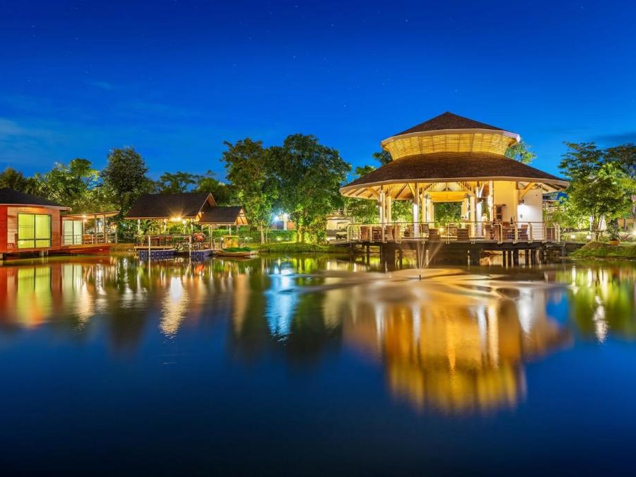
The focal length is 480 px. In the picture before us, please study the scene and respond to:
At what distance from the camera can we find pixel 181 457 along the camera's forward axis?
4245 millimetres

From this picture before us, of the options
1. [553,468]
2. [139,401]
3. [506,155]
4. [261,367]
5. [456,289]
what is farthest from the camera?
[506,155]

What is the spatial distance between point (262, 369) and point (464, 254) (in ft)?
70.2

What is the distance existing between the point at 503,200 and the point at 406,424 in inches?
1028

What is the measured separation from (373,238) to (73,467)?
79.1 feet

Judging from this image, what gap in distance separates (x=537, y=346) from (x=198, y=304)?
26.7 feet

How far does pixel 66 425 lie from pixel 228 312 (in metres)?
6.27

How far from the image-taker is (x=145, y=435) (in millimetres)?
4660

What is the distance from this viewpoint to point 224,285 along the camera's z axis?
54.7ft

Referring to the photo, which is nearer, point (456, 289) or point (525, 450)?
point (525, 450)

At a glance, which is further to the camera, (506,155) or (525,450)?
(506,155)

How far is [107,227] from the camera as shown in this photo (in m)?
48.8

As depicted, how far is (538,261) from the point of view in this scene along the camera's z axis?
87.2 ft

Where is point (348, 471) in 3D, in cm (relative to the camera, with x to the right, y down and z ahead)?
(25, 190, 394)

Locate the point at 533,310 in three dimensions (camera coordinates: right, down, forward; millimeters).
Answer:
(4941, 1646, 10974)

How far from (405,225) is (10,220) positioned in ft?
86.2

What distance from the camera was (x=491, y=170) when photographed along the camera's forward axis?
83.2 ft

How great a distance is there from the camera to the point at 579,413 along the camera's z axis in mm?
5002

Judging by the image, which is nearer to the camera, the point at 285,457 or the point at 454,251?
the point at 285,457

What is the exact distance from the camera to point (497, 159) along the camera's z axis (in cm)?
2775

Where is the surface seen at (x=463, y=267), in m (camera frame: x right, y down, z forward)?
(6.85, 1.37, 22.53)

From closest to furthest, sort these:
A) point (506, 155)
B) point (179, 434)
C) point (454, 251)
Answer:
point (179, 434) < point (454, 251) < point (506, 155)

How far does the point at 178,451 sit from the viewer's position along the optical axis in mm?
4340
